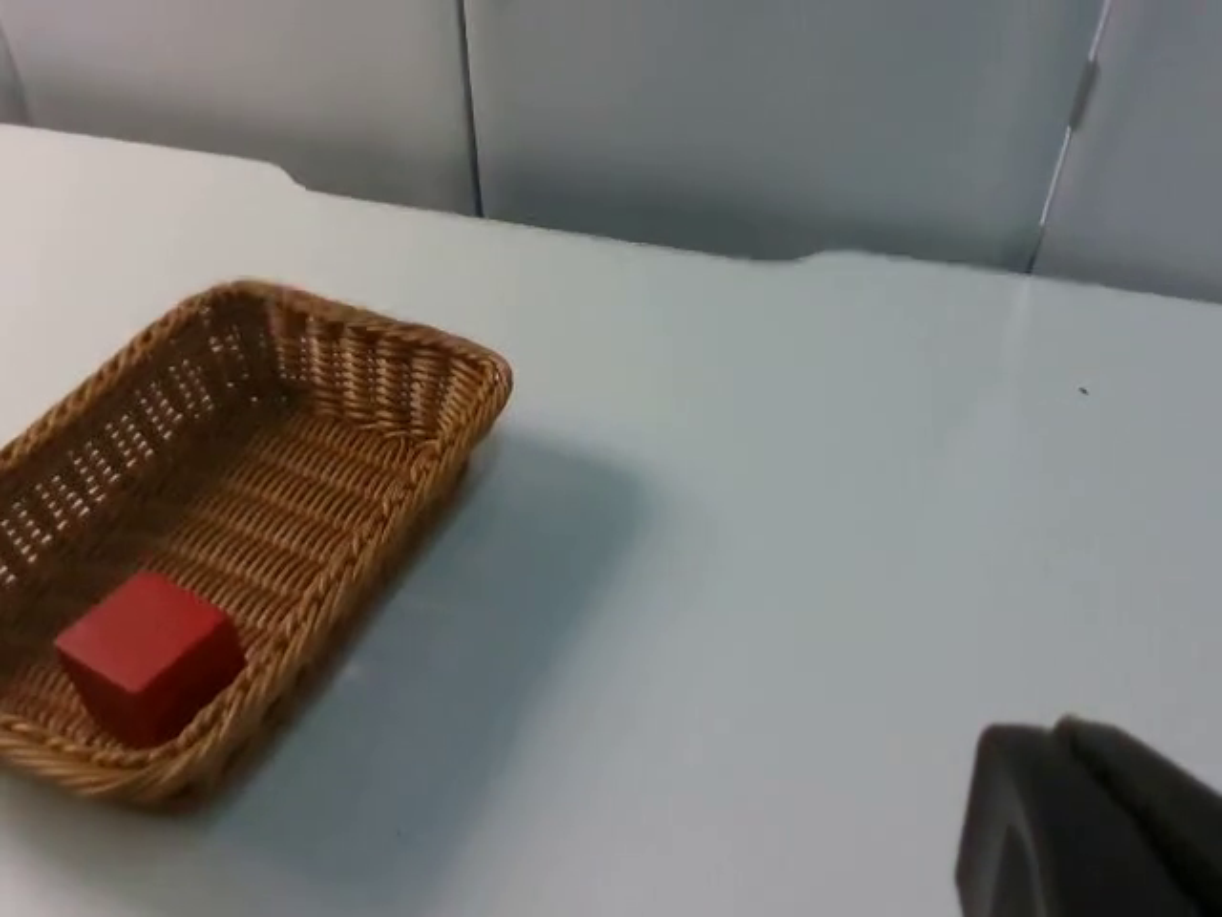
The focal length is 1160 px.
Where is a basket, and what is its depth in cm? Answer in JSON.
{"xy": [260, 453], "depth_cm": 64.0}
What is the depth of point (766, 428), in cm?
67.2
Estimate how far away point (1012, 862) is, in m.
0.105
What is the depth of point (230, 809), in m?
0.491
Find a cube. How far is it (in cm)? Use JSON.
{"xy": [149, 654], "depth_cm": 47.5}
